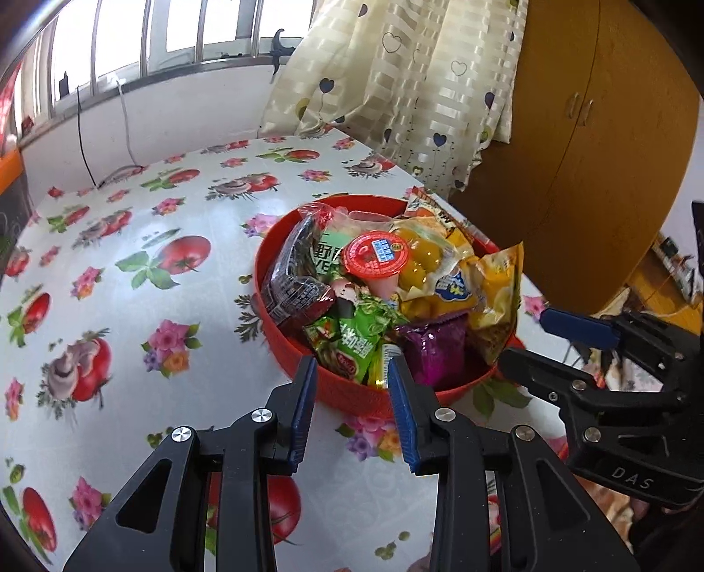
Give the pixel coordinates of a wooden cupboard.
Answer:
(593, 154)

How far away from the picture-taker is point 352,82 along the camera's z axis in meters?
0.564

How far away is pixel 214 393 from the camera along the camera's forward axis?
0.556ft

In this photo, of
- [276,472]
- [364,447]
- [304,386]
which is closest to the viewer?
[276,472]

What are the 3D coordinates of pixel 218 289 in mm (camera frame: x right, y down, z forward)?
(-123, -6, 233)

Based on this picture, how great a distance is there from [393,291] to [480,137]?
0.875 metres

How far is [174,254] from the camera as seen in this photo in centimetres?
25.6

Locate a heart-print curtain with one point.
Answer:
(396,88)

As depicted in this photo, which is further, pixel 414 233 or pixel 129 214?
pixel 129 214

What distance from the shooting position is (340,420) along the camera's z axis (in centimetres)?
17.3

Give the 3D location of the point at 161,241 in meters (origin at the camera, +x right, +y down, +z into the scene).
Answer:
(-0.231, -0.066, 0.268)

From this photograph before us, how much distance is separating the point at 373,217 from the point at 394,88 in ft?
1.626

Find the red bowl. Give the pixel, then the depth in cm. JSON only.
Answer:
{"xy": [352, 395], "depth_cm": 14.9}

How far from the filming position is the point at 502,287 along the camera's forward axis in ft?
0.609

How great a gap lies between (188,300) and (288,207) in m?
0.186

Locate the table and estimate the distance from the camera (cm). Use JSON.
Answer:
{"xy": [132, 264], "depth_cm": 23.7}

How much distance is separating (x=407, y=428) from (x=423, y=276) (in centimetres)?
14.6

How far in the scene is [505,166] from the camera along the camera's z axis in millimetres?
783

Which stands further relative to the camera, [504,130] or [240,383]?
[504,130]

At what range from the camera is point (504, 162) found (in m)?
0.781

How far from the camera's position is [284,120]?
22.01 inches
